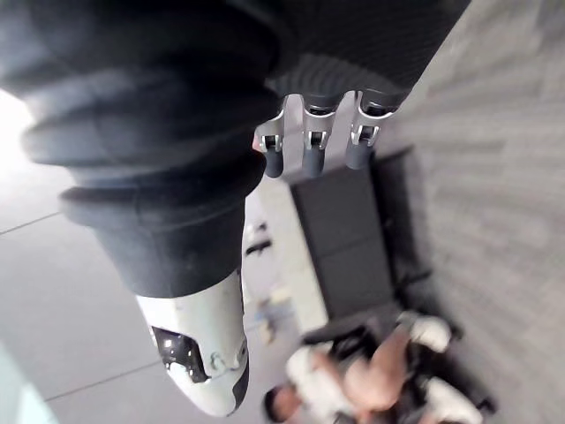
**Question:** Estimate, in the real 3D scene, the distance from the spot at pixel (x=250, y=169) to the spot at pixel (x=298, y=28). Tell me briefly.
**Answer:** My estimate is 39 millimetres.

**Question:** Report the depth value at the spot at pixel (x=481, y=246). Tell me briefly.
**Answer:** 859 millimetres from the camera.

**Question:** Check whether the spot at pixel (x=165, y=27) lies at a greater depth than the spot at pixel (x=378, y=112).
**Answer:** no

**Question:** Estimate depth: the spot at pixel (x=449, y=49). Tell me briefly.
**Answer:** It's about 749 millimetres away.

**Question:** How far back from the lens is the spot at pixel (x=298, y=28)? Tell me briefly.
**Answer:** It's roughly 68 millimetres from the lens.

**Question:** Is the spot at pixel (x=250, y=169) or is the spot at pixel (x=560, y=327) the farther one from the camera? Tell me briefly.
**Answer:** The spot at pixel (x=560, y=327) is farther.

